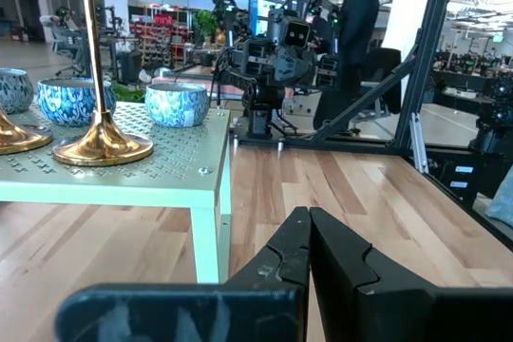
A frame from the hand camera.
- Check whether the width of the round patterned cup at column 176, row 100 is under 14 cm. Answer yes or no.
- Yes.
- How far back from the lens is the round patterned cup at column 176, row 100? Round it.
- 0.29 m.
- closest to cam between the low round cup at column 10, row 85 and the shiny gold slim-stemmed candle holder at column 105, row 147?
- The shiny gold slim-stemmed candle holder.
